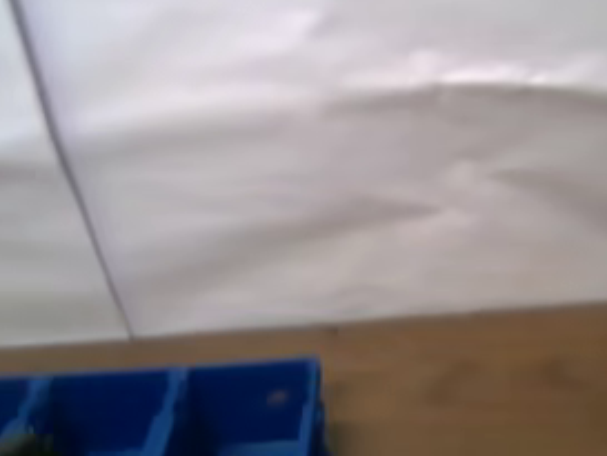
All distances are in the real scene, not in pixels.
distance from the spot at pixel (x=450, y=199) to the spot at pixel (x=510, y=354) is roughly 140mm
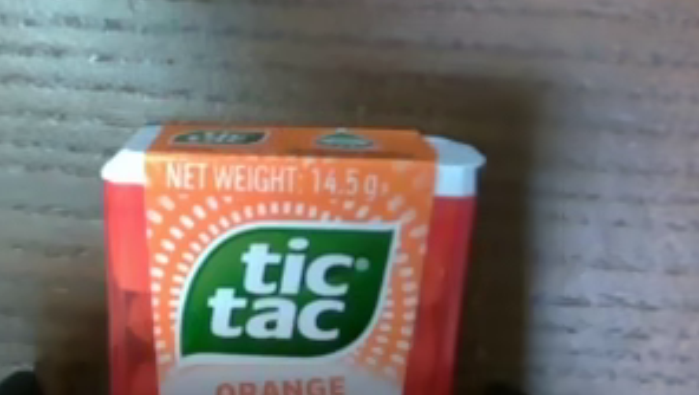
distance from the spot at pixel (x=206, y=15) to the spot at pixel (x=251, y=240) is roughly 28mm
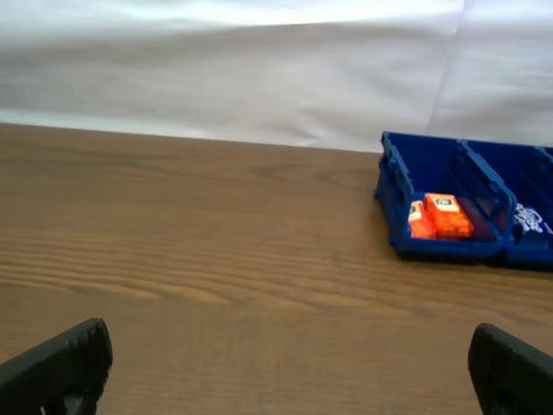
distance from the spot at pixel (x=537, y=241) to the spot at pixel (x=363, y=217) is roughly 188mm
